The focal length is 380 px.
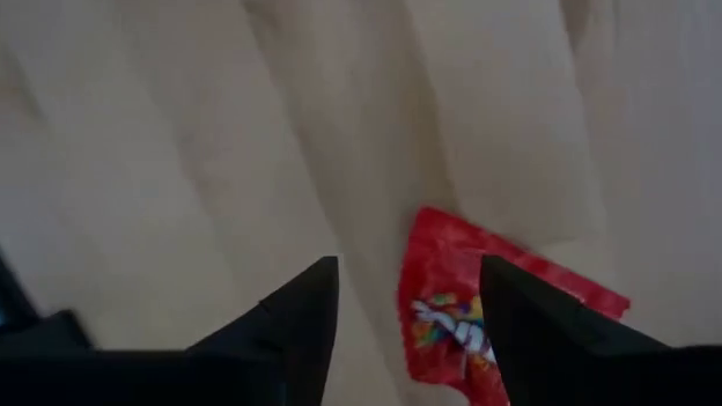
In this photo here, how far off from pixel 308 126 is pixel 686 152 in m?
0.118

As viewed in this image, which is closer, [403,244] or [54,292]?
[403,244]

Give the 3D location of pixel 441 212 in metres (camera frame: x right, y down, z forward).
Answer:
(0.027, 0.003, 0.126)

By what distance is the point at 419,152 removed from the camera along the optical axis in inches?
4.90

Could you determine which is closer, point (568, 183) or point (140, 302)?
point (568, 183)

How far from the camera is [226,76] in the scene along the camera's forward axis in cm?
12.9

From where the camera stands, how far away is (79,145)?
0.477 ft

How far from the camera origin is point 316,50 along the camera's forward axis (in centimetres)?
12.1

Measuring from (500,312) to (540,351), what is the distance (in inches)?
0.66

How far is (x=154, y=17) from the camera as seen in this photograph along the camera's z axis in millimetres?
127

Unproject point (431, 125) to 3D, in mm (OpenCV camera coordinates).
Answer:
(23, -25, 122)

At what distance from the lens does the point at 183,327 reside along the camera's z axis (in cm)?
16.1

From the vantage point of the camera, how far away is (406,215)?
0.431 feet

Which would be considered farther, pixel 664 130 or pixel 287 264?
pixel 287 264

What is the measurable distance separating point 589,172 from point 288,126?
100 mm

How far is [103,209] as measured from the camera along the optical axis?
152 mm

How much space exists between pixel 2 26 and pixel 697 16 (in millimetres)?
225
